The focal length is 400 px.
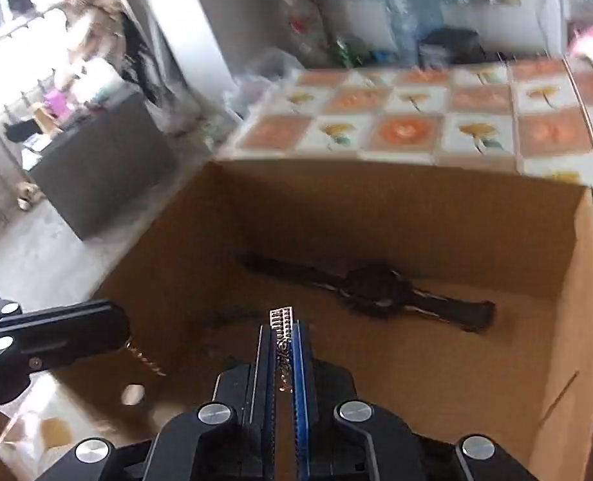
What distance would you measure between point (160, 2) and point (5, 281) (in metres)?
1.478

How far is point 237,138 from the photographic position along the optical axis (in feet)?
1.942

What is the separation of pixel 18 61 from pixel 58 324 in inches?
103.91

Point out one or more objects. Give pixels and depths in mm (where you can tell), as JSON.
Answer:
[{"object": "black watch", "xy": [375, 295], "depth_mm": 299}, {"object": "thin gold chain", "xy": [147, 356]}, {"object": "dark cabinet", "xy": [105, 163], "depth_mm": 1426}, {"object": "silver bar earring", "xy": [283, 321]}, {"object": "open cardboard box", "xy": [395, 173], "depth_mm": 255}]

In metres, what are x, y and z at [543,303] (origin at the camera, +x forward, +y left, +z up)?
(0.257, -0.188, -0.048)

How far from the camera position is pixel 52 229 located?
165.9cm

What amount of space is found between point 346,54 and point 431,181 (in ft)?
5.922

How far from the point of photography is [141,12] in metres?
1.540

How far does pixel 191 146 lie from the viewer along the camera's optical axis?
1.752 metres

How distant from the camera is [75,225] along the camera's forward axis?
144.1 centimetres

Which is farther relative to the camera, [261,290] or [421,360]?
[261,290]

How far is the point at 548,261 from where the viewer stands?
0.233 metres

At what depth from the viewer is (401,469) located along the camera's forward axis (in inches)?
2.48

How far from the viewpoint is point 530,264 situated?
244 millimetres

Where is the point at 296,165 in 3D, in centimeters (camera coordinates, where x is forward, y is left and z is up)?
(29.1, 0.0, 5.6)

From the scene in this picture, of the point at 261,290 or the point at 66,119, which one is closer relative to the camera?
the point at 261,290

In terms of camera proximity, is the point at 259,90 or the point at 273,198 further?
the point at 259,90

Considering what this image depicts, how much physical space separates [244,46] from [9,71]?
5.028 ft
